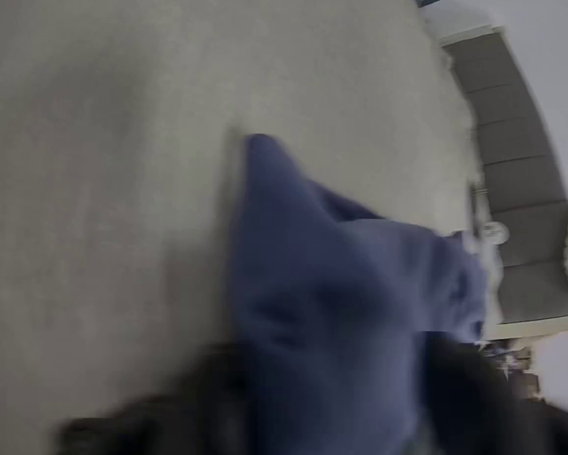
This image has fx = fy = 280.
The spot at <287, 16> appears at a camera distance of 149 mm.
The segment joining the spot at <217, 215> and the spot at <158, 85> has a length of 54 mm.
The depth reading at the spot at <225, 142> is 113 mm.
